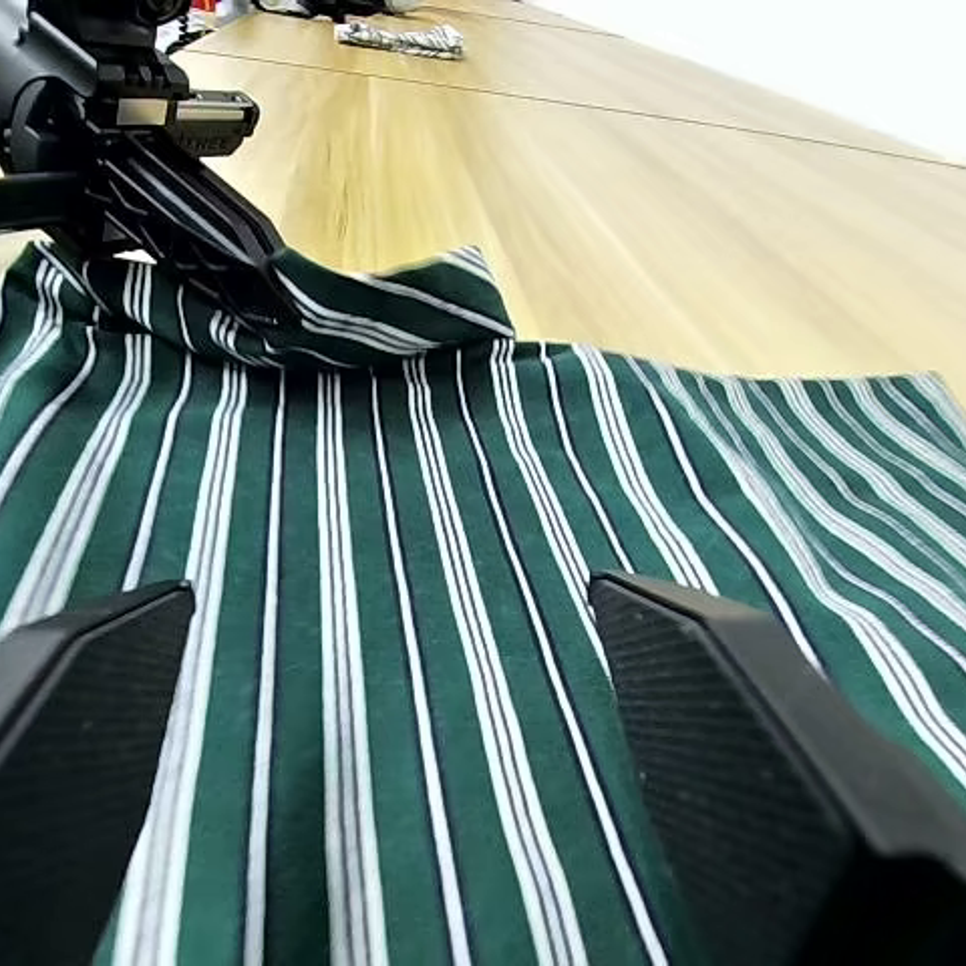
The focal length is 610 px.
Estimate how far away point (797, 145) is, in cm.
60.2
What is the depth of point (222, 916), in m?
0.11
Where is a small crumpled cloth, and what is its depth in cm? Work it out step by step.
Position in the image: (397, 39)
Edges: (336, 39), (463, 42)
Size in pixels = √((463 − 336)² + (42 − 39)²) = 127 px
True size ≈ 15.5 cm
Distance from the camera = focal length × true size / size in pixels = 610 × 15.5 / 127 = 74.4 cm
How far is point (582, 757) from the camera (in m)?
0.14
